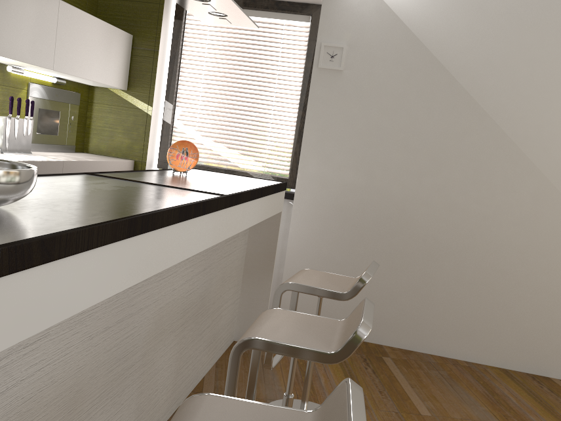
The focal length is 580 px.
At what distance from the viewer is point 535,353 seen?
13.7 feet

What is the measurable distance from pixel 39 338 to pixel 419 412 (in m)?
2.38

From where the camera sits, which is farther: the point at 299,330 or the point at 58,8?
the point at 58,8

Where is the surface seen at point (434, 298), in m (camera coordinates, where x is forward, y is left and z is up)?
(4.27, -1.13, -0.65)

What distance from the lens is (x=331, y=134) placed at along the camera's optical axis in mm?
4300

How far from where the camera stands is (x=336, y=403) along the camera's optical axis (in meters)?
1.31

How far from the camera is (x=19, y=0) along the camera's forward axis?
3200 millimetres

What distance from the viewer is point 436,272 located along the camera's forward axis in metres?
4.25

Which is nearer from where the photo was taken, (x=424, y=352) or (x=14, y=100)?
(x=14, y=100)

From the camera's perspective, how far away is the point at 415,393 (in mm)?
3535

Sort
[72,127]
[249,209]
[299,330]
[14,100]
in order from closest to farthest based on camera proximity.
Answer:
[299,330] < [249,209] < [14,100] < [72,127]

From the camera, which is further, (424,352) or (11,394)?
(424,352)

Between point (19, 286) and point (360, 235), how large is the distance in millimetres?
3436

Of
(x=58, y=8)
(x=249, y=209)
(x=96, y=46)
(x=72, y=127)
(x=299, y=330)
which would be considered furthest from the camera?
(x=72, y=127)

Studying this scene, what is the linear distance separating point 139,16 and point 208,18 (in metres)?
1.72

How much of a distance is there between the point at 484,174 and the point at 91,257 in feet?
11.2

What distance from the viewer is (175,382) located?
2.80 metres

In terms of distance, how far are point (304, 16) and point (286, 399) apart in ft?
10.8

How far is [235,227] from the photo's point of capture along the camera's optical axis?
264cm

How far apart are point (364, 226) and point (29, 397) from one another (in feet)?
10.1

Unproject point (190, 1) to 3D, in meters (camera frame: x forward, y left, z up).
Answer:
(2.78, 0.43, 1.00)

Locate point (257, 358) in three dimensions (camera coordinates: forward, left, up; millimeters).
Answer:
(2302, 92, -586)

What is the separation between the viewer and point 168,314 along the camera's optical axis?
255 cm
